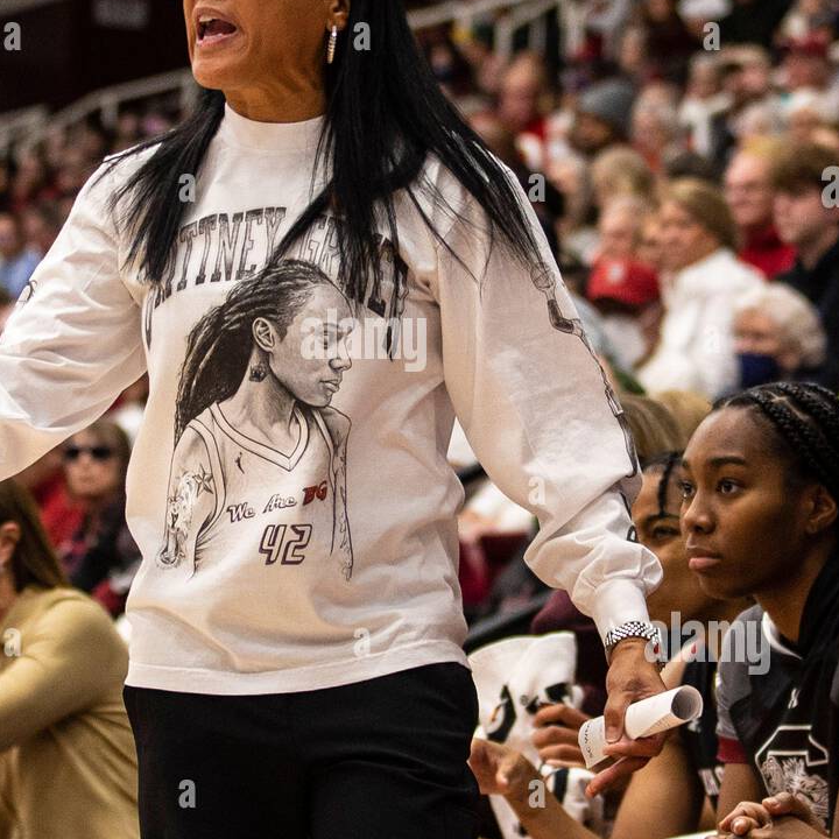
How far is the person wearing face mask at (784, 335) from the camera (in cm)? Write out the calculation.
Opposite edges: (774, 282), (774, 382)
Actual span ≈ 24.7 cm
Apparent span = 382 − 282 = 100 px
Focal length ≈ 2140 px
Distance = focal length × actual span / apparent span = 2140 × 24.7 / 100 = 528.6 cm
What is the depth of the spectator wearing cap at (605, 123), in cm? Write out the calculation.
Opposite edges: (591, 84), (591, 159)
Actual span ≈ 31.5 cm
Apparent span = 159 − 84 = 75 px
Distance = focal length × actual span / apparent span = 2140 × 31.5 / 75 = 898.8 cm
